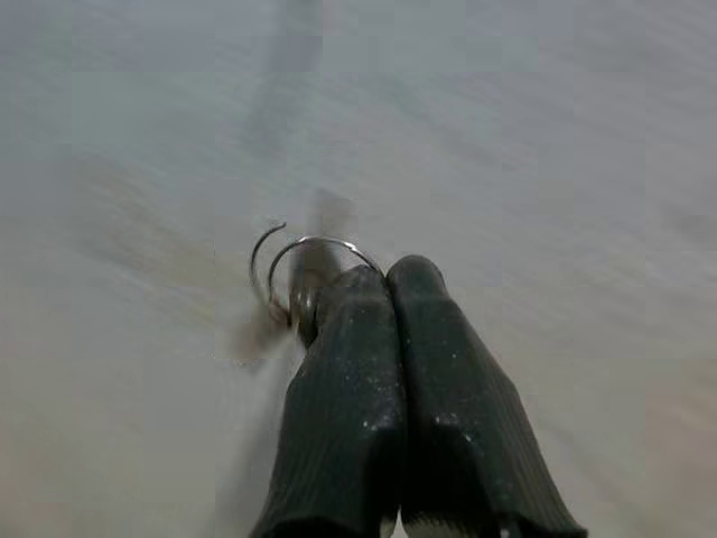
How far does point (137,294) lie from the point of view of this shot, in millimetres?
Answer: around 208 mm
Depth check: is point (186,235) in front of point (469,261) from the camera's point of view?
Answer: no
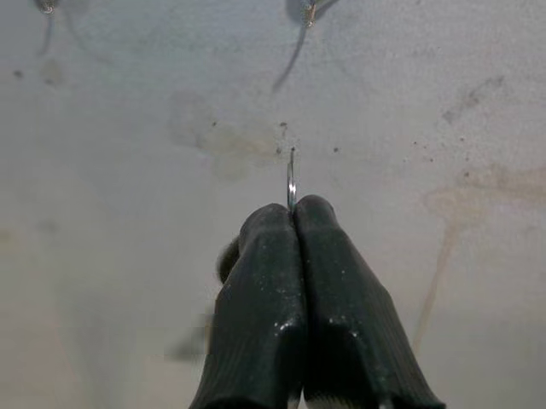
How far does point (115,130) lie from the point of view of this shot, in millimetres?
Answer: around 353 mm
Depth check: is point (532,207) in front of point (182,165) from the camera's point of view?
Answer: yes
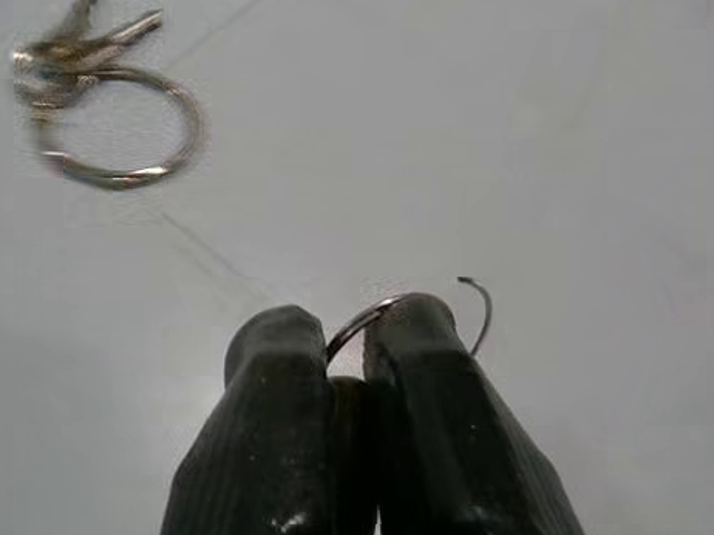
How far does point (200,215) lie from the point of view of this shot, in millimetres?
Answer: around 149 mm
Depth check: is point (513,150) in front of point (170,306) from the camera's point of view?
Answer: no
